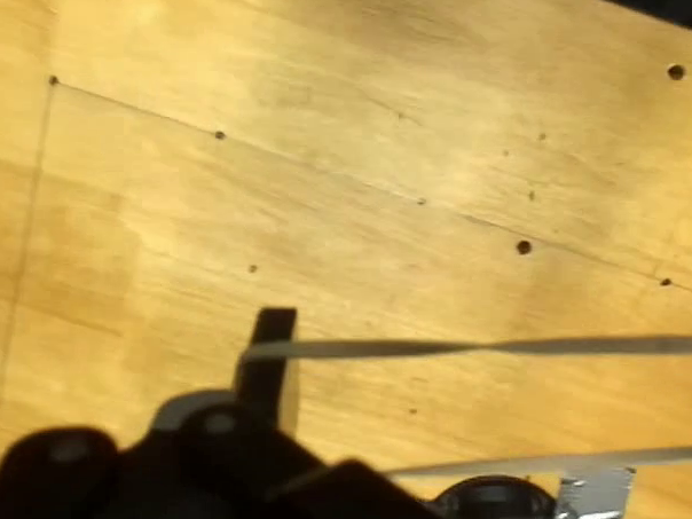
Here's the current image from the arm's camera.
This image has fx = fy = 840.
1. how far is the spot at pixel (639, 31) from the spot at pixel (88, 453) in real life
about 435 millimetres
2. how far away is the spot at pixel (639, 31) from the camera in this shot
about 465 millimetres
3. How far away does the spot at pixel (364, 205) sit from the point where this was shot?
about 516 millimetres
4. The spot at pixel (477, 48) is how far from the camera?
about 475 millimetres
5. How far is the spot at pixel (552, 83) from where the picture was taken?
about 479 millimetres
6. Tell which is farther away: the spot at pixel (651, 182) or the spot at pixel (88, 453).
the spot at pixel (651, 182)
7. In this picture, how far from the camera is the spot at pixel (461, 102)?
about 488 millimetres
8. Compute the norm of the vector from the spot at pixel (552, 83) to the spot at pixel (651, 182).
about 86 millimetres
